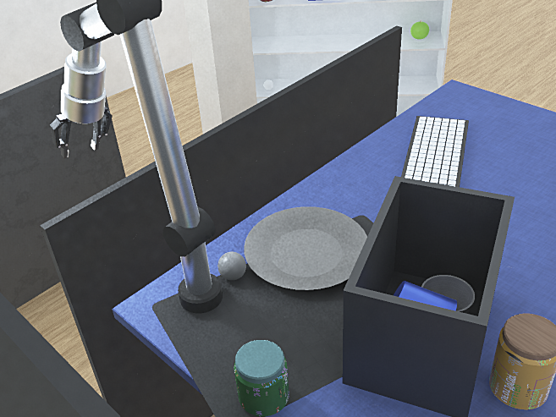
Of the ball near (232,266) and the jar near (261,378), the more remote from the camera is the ball.
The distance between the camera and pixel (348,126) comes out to 195 cm.
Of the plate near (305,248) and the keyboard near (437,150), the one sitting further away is the keyboard.
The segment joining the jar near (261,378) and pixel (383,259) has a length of 31 cm.
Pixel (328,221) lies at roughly 141 cm from the camera.
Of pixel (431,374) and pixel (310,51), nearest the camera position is pixel (431,374).
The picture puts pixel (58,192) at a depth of 238 cm.
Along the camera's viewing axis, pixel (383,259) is 116 cm out.
